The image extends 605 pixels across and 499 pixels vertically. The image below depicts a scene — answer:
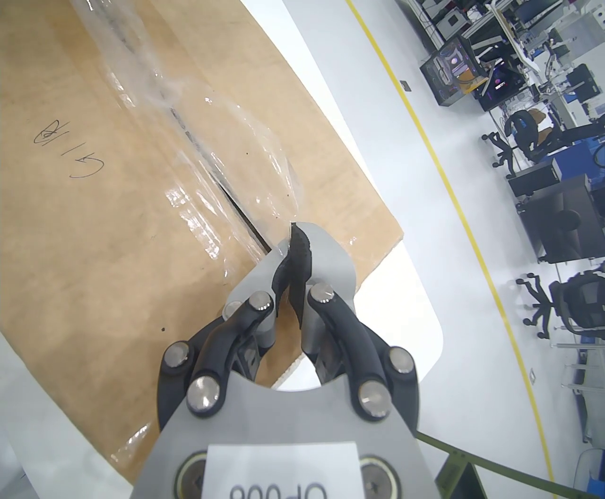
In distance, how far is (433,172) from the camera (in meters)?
1.910

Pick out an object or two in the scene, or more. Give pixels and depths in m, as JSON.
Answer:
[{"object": "box", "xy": [95, 213], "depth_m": 0.112}, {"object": "tape", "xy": [246, 133], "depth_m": 0.161}]

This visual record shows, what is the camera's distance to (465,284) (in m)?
1.829

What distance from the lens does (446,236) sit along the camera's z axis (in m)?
1.810

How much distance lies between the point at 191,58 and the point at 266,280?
6.73 inches

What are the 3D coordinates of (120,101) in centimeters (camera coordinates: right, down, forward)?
(-9.9, -8.4, 12.8)

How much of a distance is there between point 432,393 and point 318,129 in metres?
1.911

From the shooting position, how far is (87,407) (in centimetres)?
9.3

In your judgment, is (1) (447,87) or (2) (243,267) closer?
(2) (243,267)

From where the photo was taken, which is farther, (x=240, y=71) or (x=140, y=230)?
(x=240, y=71)

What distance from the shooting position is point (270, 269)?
10.4cm

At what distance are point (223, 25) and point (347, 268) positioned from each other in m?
0.222

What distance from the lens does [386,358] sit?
68mm

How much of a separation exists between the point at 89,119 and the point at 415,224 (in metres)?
1.825

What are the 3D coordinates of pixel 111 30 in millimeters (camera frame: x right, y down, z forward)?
(-116, -140, 134)

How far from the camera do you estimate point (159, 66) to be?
143 millimetres

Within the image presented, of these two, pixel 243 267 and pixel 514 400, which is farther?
pixel 514 400

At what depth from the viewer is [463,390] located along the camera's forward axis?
63.01 inches
